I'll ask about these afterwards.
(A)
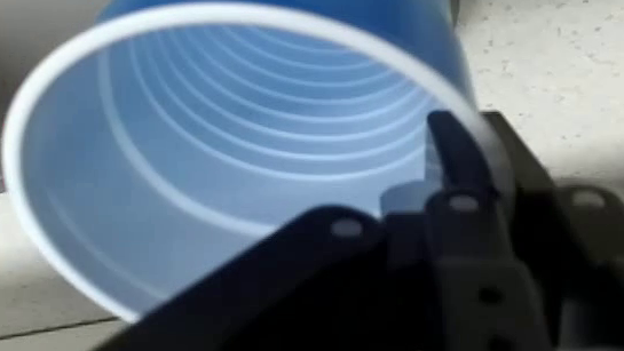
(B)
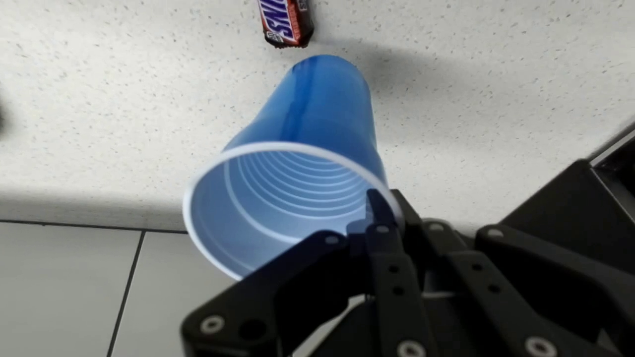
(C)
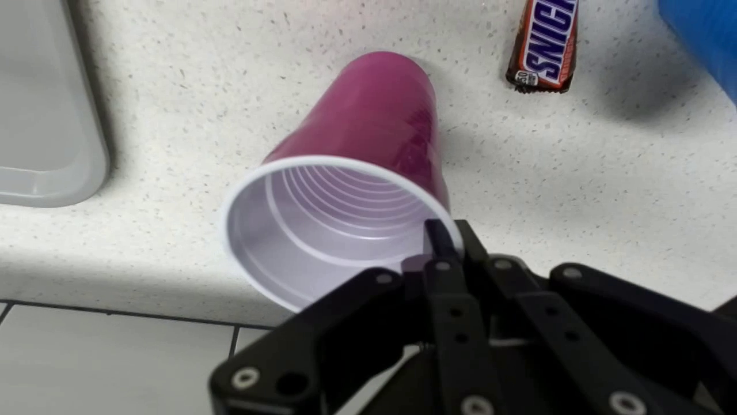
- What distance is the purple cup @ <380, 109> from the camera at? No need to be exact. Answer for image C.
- Roughly 172 millimeters.
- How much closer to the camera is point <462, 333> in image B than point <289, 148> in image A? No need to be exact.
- 137 millimeters.
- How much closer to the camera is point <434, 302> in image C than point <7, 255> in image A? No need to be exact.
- 366 millimeters.
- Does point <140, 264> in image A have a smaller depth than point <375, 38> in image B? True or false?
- True.
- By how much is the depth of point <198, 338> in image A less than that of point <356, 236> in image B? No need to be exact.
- 27 millimeters.
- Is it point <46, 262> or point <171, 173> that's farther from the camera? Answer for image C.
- Point <46, 262>.
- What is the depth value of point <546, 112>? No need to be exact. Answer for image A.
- Roughly 404 millimeters.
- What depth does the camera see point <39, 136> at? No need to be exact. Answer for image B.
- Roughly 346 millimeters.
